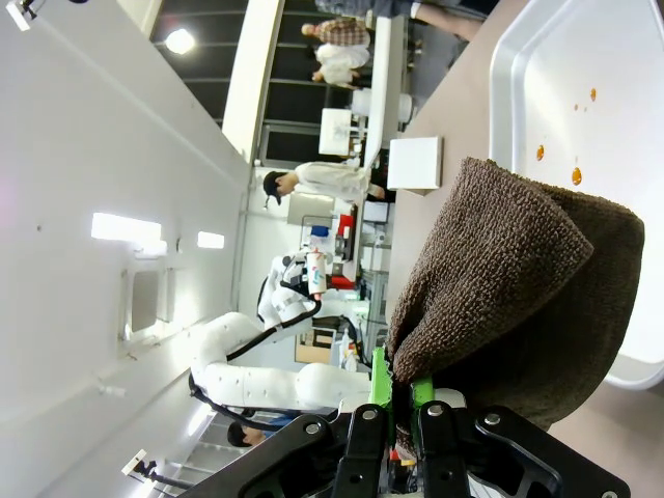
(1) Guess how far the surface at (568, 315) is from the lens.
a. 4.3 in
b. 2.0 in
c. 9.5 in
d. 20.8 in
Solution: a. 4.3 in
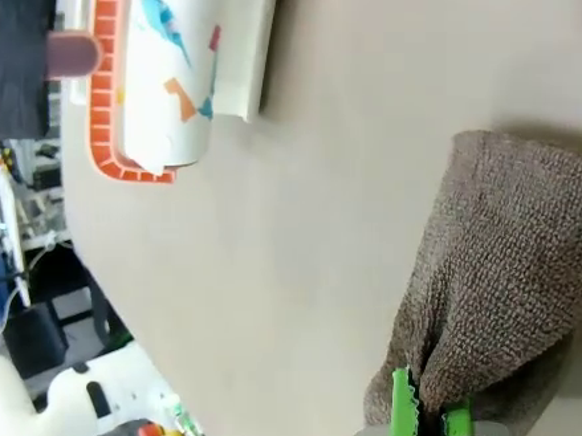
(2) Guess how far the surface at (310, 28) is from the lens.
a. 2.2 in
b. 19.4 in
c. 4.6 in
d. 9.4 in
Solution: d. 9.4 in
